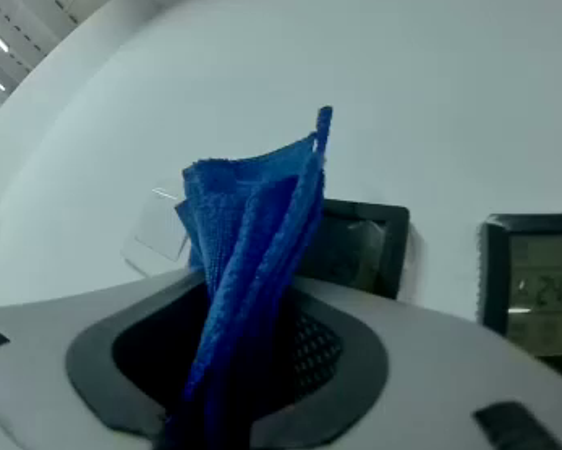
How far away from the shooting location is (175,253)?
0.161m

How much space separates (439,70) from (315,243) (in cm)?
13.9

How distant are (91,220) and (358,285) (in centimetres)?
28.7

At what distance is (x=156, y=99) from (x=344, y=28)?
0.278 meters

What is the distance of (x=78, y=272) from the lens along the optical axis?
21.6 cm

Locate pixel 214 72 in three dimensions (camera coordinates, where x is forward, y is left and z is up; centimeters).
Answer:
(25.3, 8.0, 18.7)

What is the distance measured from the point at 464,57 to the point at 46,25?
3.272 metres

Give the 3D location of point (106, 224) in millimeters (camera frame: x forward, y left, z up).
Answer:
(226, 184, -9)

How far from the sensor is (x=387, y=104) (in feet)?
0.455

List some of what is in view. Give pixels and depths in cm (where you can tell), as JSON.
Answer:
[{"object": "cloth", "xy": [251, 229]}, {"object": "dark control panel", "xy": [371, 248], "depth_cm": 10.8}]

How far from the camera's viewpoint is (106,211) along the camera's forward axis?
236 mm

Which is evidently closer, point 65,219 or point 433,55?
point 433,55

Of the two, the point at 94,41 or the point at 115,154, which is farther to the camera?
the point at 94,41

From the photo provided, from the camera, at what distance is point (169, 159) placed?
0.220m

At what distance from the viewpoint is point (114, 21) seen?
32.00 inches

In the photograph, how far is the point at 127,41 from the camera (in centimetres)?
83.7

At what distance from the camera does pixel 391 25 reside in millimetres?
159
